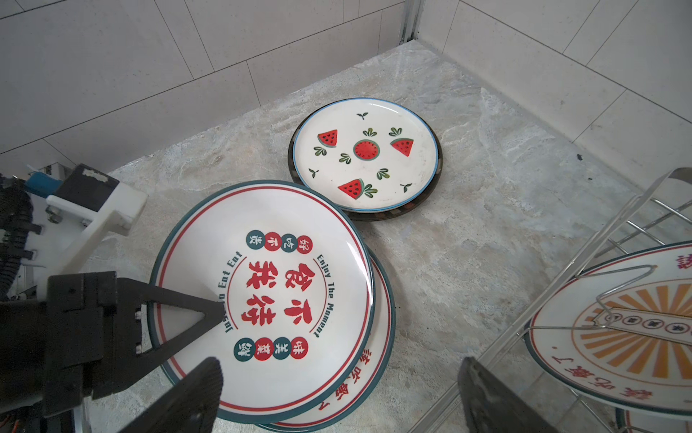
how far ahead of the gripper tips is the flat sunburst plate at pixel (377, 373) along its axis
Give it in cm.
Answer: 8.5 cm.
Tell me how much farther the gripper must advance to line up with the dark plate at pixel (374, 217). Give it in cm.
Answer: 21.8 cm.
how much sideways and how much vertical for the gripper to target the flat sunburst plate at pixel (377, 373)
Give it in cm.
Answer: Right: 4.3 cm, down: 12.3 cm.
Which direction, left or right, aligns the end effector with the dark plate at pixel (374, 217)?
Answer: Right.
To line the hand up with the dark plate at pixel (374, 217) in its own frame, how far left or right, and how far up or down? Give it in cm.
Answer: Right: 5.5 cm, down: 3.3 cm.
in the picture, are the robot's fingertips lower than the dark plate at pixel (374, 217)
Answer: Yes.
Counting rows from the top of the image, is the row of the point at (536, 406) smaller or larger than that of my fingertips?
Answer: Larger.
